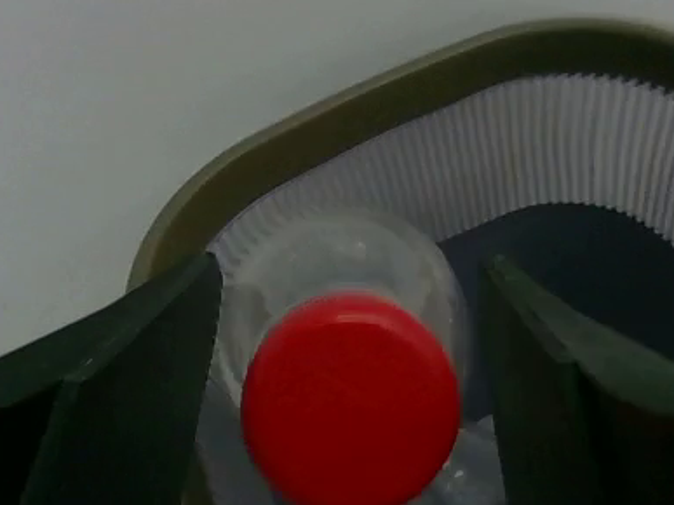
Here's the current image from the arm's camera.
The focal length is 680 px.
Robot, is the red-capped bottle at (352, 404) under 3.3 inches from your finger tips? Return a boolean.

true

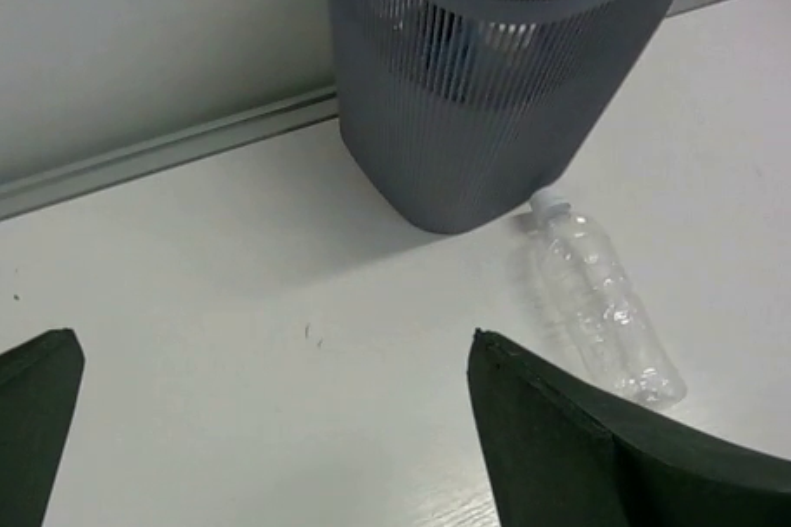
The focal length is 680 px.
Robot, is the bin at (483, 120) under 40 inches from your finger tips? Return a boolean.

true

